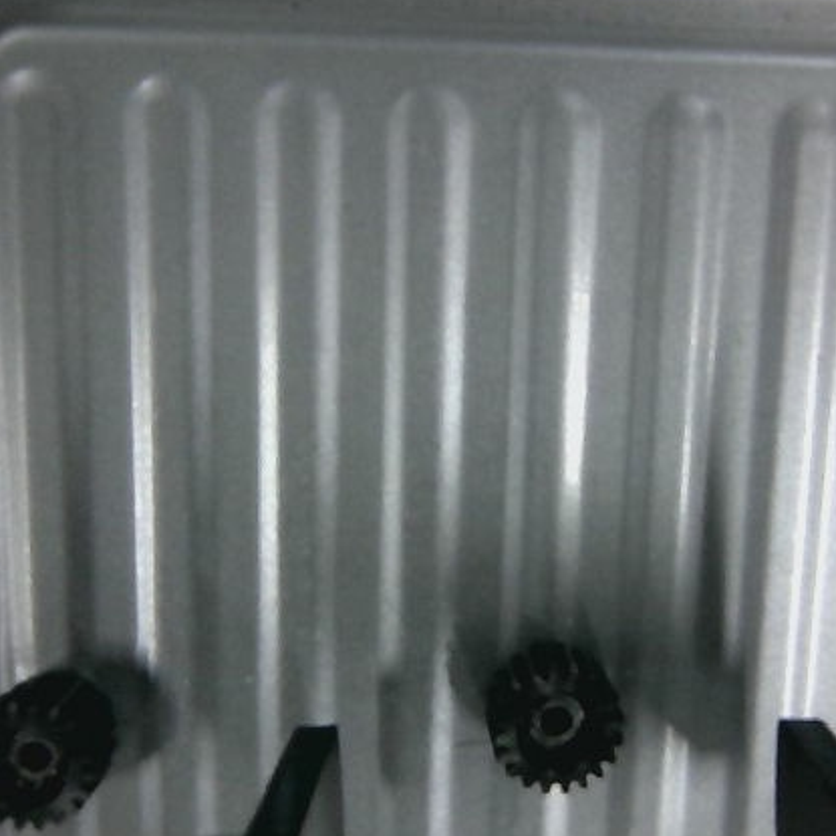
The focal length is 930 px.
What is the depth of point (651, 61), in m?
0.150
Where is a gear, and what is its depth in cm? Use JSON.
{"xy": [554, 718], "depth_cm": 15.4}
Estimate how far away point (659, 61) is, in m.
0.150
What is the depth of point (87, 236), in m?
0.149
